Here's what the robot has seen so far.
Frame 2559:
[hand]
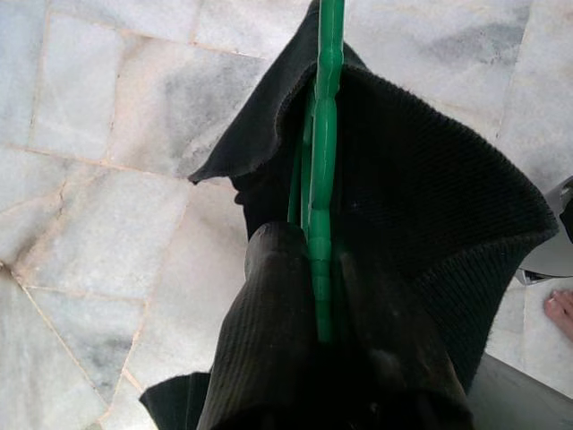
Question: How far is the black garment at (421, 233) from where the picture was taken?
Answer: approx. 8.7 cm

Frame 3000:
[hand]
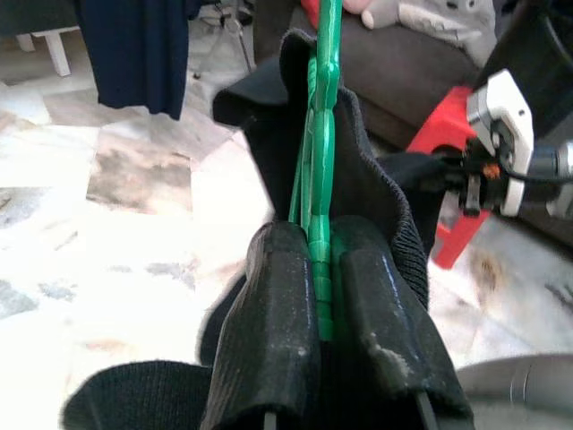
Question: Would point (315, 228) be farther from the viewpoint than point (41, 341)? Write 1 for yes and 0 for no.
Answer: 0

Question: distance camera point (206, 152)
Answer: approx. 127.9 cm

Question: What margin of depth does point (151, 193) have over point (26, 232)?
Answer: approx. 16.4 cm

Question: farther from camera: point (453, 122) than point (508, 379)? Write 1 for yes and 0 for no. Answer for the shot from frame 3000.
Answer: 1

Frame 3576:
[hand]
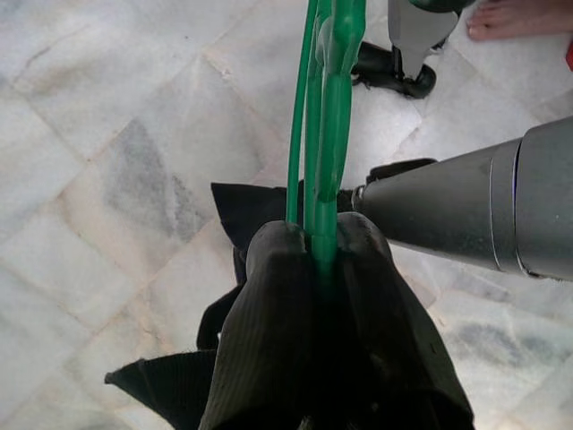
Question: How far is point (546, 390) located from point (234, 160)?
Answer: approx. 83.2 cm

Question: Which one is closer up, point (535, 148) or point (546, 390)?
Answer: point (535, 148)

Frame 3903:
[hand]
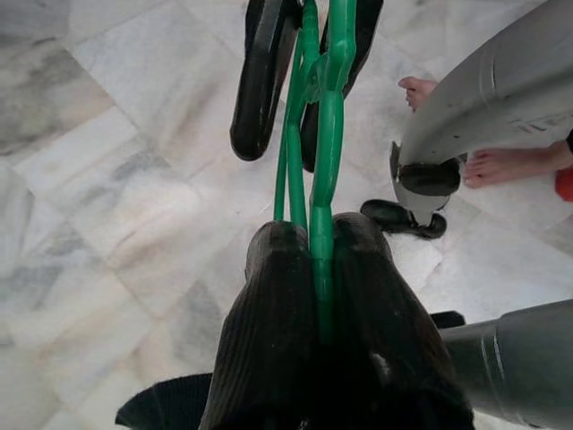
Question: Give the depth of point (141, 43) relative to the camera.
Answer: approx. 95.5 cm

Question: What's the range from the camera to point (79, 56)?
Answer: approx. 95.9 cm

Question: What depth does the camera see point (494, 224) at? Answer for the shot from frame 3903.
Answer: approx. 79.8 cm

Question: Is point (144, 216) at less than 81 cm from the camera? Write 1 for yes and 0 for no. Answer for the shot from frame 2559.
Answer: 1

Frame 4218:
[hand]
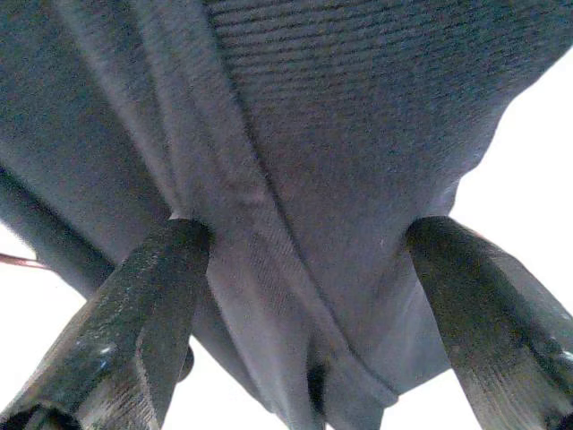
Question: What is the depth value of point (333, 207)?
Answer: approx. 8.4 cm

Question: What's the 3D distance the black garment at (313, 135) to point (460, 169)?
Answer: approx. 3.7 cm

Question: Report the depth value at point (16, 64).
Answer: approx. 7.8 cm

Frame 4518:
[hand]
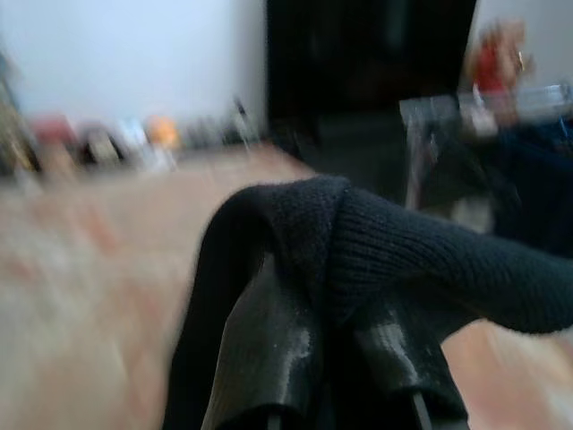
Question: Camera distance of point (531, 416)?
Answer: approx. 24.8 cm

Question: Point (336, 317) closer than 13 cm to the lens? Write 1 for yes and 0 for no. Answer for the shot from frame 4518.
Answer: 1

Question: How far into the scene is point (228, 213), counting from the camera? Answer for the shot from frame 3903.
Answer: approx. 84.7 cm

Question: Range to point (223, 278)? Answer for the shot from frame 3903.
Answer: approx. 81.8 cm

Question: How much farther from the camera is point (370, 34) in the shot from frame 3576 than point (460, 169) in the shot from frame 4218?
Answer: 58.7 cm

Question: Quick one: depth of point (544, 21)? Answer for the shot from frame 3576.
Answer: approx. 63.9 cm

